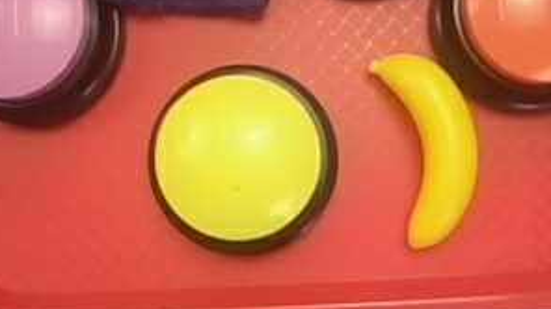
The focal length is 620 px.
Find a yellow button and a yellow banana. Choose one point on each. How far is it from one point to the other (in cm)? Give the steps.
Yellow button: pixel (242, 157), depth ≈ 25.7 cm
Yellow banana: pixel (438, 149), depth ≈ 27.6 cm
Gap across the image ≈ 8.6 cm
Depth gap = 27.6 - 25.7 = 1.9 cm
Straight-line distance = sqrt(gap across the image^2 + depth gap^2) = sqrt(8.6^2 + 1.9^2) = 8.8 cm
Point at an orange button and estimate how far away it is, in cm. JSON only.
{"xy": [540, 8], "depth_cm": 26.2}
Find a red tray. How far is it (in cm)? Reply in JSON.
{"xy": [309, 285], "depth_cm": 28.9}
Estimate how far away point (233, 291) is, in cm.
28.8
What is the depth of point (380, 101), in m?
0.291
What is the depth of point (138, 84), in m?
0.290
